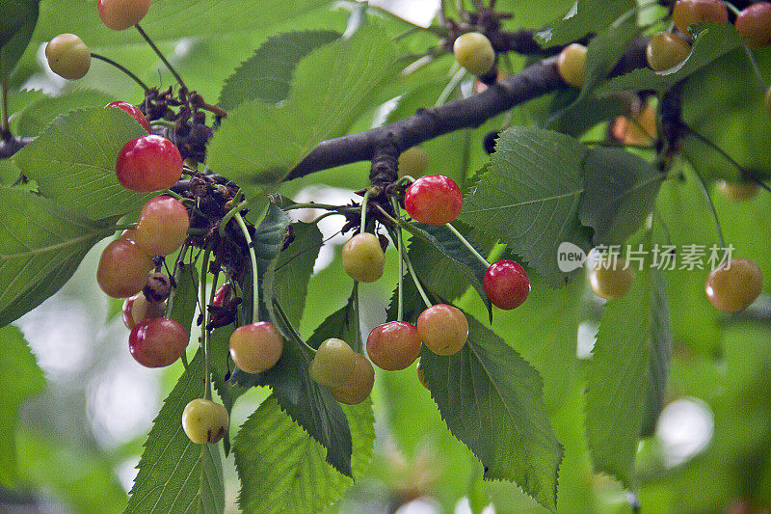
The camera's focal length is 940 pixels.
Q: Please tell me the depth of the ripening cherry @ <148, 164> as seen from the camera.
A: 261 millimeters
Q: How far is the ripening cherry @ <148, 164> away from the cherry stem @ <204, 315>?
A: 51 millimeters
Q: distance from the unripe green cherry @ <123, 269> to the point at <620, 403>?
A: 204 millimeters
Q: If you measured from the camera, would the point at <374, 140> or the cherry stem @ <204, 315> be closer?
A: the cherry stem @ <204, 315>
Q: For the log: distance between the point at <92, 195> and the point at <70, 3>?
A: 134 millimeters
Q: Camera-to-unripe green cherry @ <123, 269> range?
A: 264 millimeters
Q: How much distance separates the camera from the point at <620, 403>?
A: 370 millimeters
Q: What depth does the camera see the point at <70, 3> at?
A: 370 millimeters
